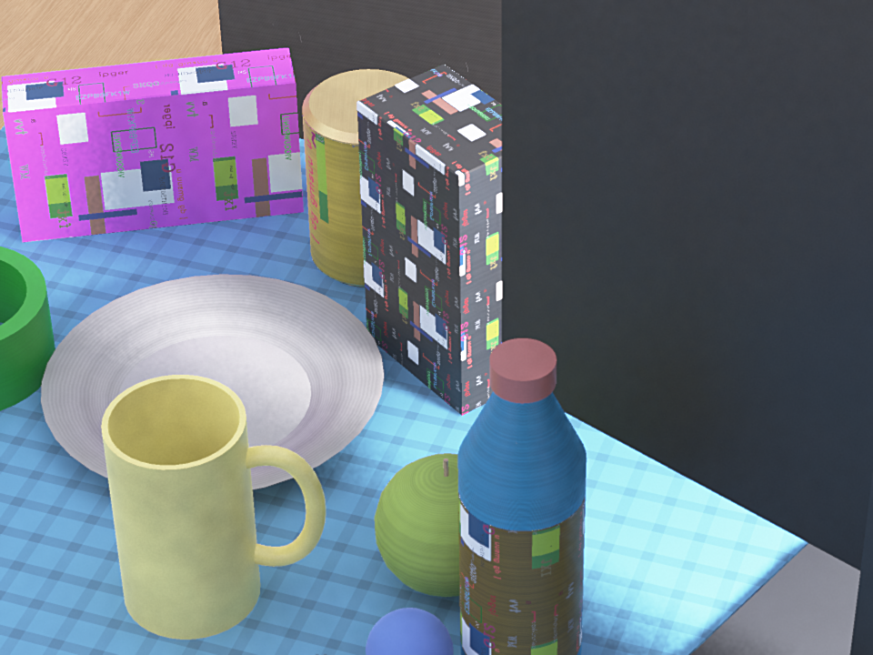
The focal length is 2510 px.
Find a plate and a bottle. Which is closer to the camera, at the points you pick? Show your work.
Plate: pixel (231, 340), depth ≈ 143.4 cm
Bottle: pixel (521, 513), depth ≈ 114.1 cm
Depths: 114.1 < 143.4
Closer to the camera: bottle
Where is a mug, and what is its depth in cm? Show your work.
Pixel: (194, 506)
Edges: (201, 377), (234, 625)
Apparent span = sqrt((234 - 201)^2 + (625 - 377)^2) = 250 px
Physical span ≈ 12.8 cm
Distance = focal length * physical span / apparent span = 2510 * 12.8 / 250 = 128.5 cm
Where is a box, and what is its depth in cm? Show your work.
Pixel: (434, 230)
Edges: (429, 71), (429, 387)
Apparent span = 387 - 71 = 316 px
Physical span ≈ 17.8 cm
Distance = focal length * physical span / apparent span = 2510 * 17.8 / 316 = 141.4 cm
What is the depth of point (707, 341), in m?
1.17
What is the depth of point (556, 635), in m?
1.20
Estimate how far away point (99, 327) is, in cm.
142.9
